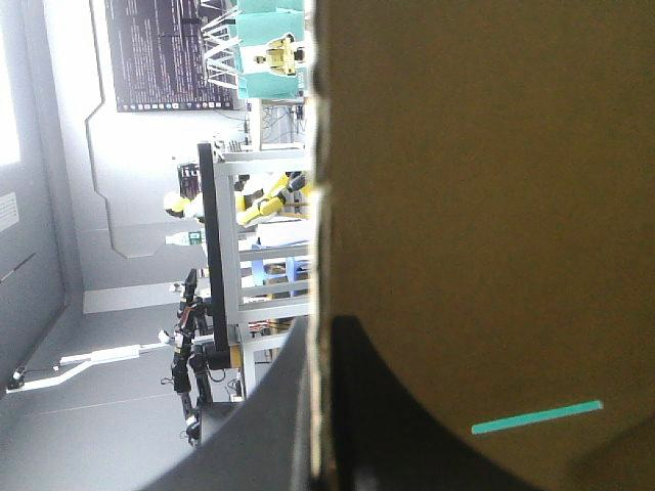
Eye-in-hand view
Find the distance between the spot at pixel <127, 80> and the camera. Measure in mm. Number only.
3569
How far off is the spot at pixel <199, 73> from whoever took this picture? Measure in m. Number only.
3.619
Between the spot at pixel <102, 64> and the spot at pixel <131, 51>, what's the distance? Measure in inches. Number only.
8.8
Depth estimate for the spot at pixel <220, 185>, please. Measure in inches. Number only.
55.5
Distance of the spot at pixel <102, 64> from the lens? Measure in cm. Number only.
353.0
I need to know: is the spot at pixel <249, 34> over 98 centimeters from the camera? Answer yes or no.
Yes.
